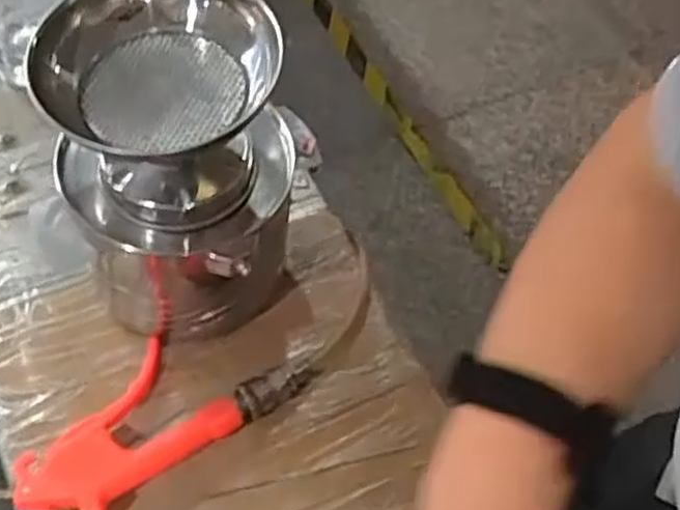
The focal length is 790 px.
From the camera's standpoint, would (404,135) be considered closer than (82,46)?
No

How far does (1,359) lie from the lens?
507 millimetres

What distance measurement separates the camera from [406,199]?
1.60 m

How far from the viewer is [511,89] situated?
1.88 meters

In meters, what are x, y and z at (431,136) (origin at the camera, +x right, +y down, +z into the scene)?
(0.192, -0.251, 1.693)

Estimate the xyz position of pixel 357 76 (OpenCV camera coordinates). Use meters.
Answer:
(0.035, -0.399, 1.772)

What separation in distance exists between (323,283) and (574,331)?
0.824 ft

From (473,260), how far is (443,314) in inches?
4.71

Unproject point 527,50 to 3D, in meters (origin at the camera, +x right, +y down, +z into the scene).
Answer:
(0.439, -0.483, 1.897)

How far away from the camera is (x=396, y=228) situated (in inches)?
60.82

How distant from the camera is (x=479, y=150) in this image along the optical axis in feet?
5.55

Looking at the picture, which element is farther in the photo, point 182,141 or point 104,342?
point 104,342

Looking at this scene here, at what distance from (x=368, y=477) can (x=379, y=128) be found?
4.211ft

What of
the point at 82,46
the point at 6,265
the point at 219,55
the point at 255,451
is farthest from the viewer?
the point at 6,265

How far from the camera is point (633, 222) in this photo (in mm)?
318

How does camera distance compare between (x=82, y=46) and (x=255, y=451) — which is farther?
(x=255, y=451)

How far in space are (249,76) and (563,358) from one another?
0.21 meters

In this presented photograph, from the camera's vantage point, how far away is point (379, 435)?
1.656ft

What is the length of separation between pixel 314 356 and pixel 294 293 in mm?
54

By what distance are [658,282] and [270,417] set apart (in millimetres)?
262

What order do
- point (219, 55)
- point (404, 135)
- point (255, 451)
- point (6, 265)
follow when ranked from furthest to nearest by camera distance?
point (404, 135) > point (6, 265) > point (255, 451) > point (219, 55)

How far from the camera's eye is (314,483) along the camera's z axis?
1.583 ft

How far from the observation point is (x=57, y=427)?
0.48 meters
